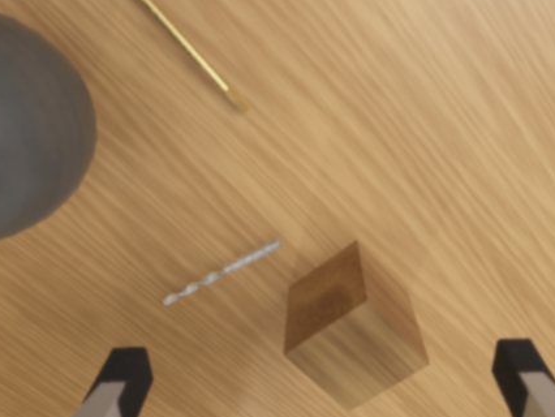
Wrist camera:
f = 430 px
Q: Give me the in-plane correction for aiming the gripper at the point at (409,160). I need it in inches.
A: right by 1.3; up by 1.1
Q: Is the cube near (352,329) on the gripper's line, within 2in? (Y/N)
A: Y.
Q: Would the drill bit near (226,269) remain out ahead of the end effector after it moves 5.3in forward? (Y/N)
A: N.
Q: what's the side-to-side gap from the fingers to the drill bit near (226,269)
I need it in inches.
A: left by 1.5
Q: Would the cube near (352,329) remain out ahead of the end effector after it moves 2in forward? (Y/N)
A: N.
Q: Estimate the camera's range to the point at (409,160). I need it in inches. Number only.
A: 6.3
